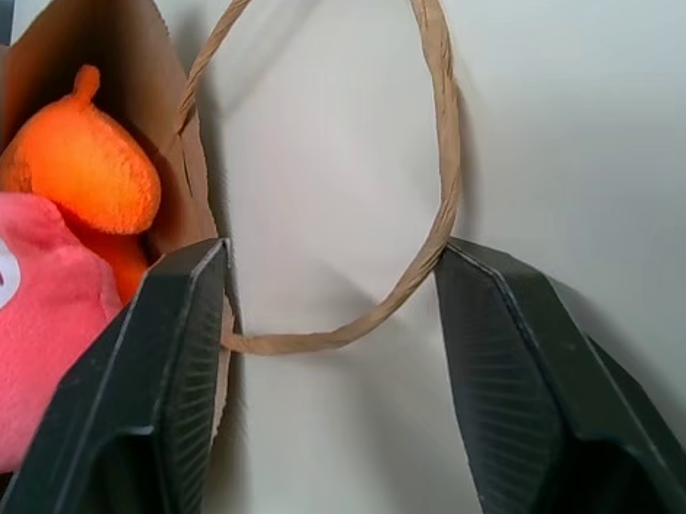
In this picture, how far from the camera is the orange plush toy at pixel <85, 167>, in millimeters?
approx. 162 mm
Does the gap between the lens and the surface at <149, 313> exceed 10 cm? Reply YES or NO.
NO
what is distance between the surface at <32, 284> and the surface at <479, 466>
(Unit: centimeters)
approx. 11.9 cm
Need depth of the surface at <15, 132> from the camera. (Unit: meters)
approx. 0.180 m
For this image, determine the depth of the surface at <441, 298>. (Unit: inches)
approx. 3.9 in
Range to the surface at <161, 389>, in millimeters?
approx. 60 mm
